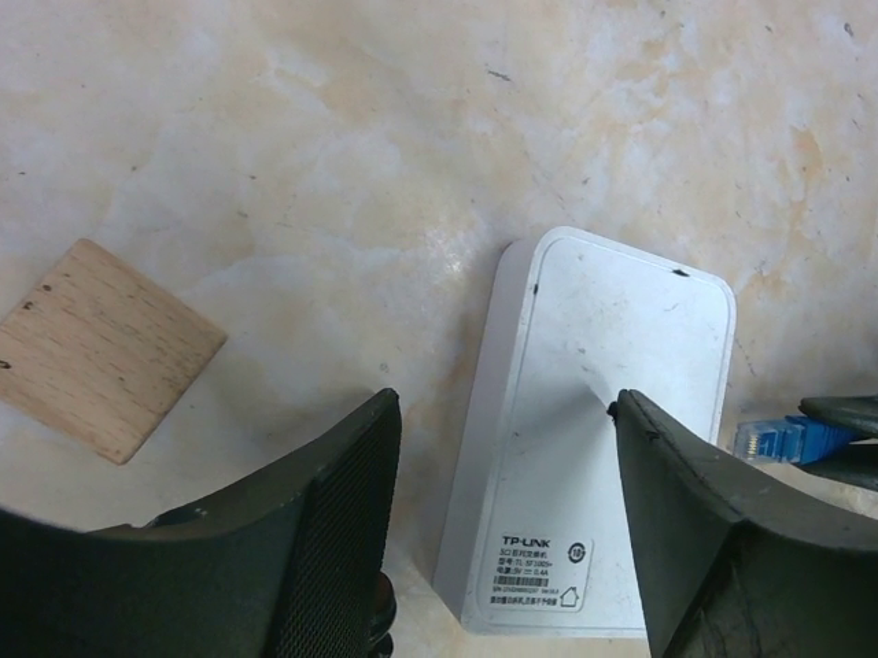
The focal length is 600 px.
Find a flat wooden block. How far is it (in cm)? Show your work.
Position in the image: (88, 350)
Endpoints: (41, 421), (147, 279)
Apparent span = √((147 − 41)² + (421 − 279)²) = 177 px
Physical span ≈ 2.9 cm
Depth = focal length × physical span / apparent span = 600 × 2.9 / 177 = 9.8 cm
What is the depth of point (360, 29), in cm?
15.3
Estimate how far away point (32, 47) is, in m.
0.124
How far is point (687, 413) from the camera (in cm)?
16.7
